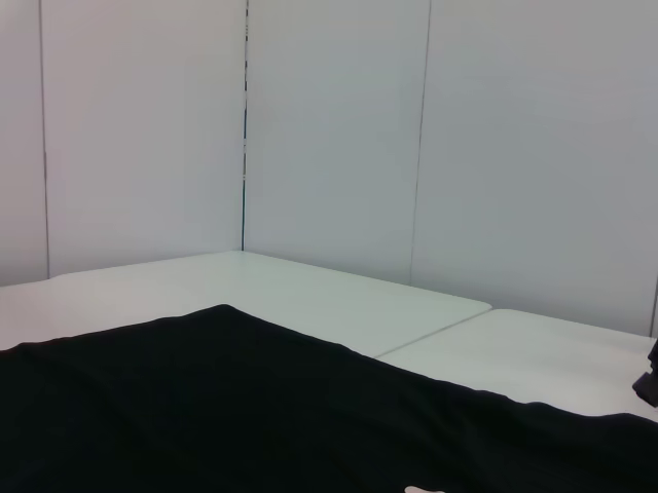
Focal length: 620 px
<question>Distance of the point at (438, 58) from the lens? No need to be exact.</question>
<answer>102 cm</answer>
<question>Distance of the point at (236, 82) from the lens? No need to be exact.</question>
<answer>123 cm</answer>
<question>Distance of the point at (315, 438) from the lens? No need to be exact.</question>
<answer>51 cm</answer>
